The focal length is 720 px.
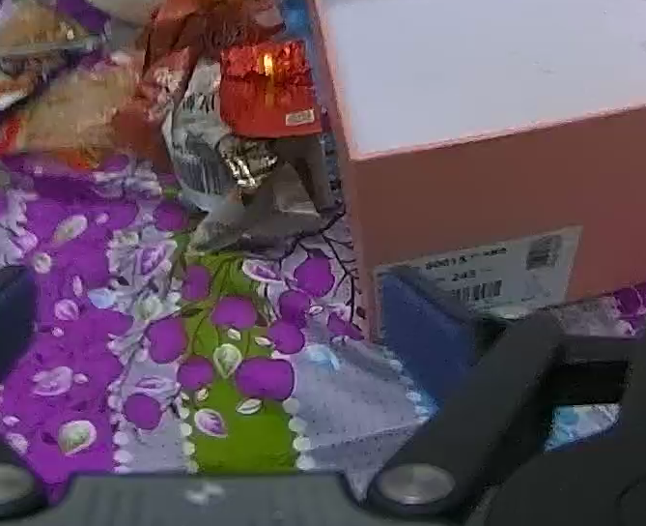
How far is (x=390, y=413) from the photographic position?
319 mm

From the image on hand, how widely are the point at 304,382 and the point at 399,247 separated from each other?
0.273 feet

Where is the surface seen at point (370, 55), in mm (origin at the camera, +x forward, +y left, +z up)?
(503, -36, 148)

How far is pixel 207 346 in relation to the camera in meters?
0.351

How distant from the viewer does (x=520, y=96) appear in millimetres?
456

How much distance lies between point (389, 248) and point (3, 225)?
0.873 ft

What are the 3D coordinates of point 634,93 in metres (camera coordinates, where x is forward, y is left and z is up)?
(0.443, -0.213, 0.102)

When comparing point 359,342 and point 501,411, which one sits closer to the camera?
point 501,411

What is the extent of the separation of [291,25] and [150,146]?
156 millimetres

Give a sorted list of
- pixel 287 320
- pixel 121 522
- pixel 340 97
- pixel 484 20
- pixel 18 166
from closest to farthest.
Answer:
pixel 121 522
pixel 340 97
pixel 287 320
pixel 18 166
pixel 484 20

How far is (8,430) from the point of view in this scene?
0.327 metres

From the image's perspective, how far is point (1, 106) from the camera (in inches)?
17.47

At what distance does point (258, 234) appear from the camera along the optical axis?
14.91 inches

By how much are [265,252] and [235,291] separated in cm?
3.1

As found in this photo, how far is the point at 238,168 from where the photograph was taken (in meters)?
0.366

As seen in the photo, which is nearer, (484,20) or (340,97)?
(340,97)

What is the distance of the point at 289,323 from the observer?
1.160 feet

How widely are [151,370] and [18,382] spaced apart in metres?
0.075

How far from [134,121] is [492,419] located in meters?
0.396

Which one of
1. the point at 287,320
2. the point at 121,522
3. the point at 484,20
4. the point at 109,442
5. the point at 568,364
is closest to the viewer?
the point at 121,522

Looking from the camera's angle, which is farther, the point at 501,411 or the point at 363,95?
the point at 363,95

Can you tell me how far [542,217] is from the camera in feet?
0.950

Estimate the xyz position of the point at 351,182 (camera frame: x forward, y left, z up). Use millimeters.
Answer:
(271, -11, 30)
